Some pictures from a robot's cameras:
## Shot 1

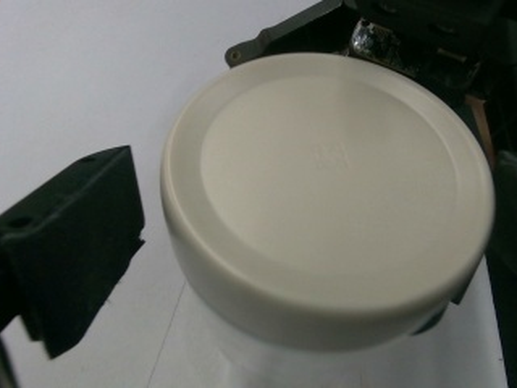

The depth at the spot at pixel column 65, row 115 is 30.8 cm.
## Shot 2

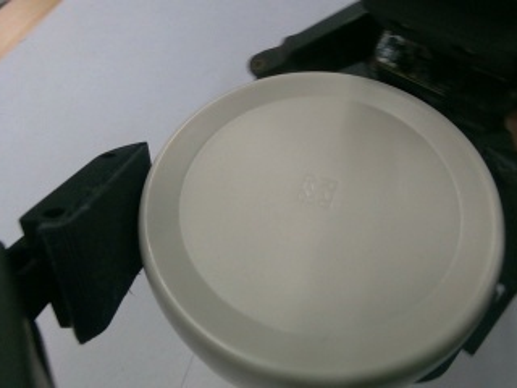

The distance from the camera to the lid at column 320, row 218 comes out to 7.5 cm.
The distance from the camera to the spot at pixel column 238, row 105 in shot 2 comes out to 9.2 cm.
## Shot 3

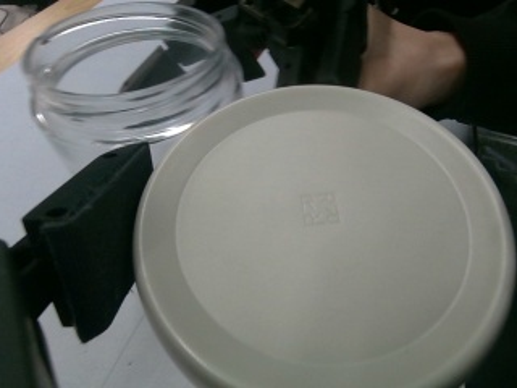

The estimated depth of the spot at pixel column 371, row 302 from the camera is 6.4 cm.
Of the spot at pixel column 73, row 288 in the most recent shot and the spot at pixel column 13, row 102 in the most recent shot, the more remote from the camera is the spot at pixel column 13, row 102 in the most recent shot.
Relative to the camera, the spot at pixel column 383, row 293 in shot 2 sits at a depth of 6.5 cm.
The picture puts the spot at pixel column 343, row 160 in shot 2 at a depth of 8.1 cm.
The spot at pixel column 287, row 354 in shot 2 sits 6.0 cm from the camera.
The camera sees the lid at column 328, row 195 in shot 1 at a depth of 7.2 cm.
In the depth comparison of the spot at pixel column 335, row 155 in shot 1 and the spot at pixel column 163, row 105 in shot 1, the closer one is the spot at pixel column 335, row 155 in shot 1.
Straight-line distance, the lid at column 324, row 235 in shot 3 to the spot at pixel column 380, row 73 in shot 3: 13.3 cm.
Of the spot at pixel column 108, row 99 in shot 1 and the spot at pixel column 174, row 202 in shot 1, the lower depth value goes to the spot at pixel column 174, row 202 in shot 1.
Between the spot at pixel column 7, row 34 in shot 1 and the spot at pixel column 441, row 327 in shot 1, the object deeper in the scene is the spot at pixel column 7, row 34 in shot 1.
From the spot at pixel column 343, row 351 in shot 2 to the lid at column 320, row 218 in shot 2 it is 2.7 cm.
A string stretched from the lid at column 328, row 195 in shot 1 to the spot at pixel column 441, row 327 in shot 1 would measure 19.0 cm.
